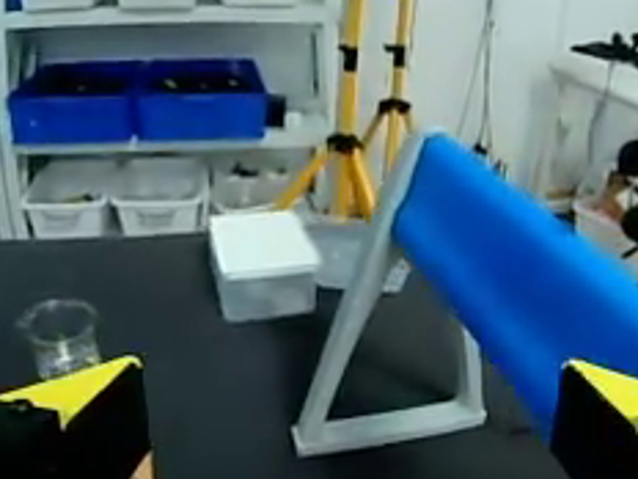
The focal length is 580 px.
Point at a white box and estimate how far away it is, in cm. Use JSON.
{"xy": [268, 260], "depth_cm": 59.1}
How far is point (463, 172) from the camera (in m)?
0.31
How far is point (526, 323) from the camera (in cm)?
22.9
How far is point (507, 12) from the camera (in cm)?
261.0
